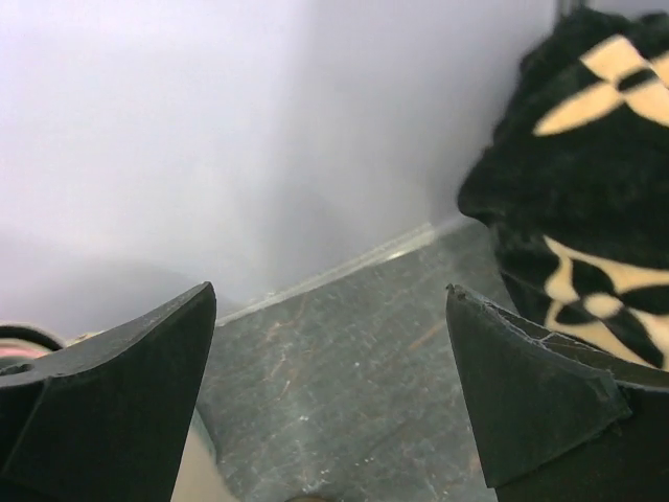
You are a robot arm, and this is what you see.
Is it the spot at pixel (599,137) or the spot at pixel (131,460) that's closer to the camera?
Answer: The spot at pixel (131,460).
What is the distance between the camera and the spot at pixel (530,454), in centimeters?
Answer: Its depth is about 8.7 centimetres.
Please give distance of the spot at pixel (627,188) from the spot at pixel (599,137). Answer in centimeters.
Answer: 5.5 centimetres
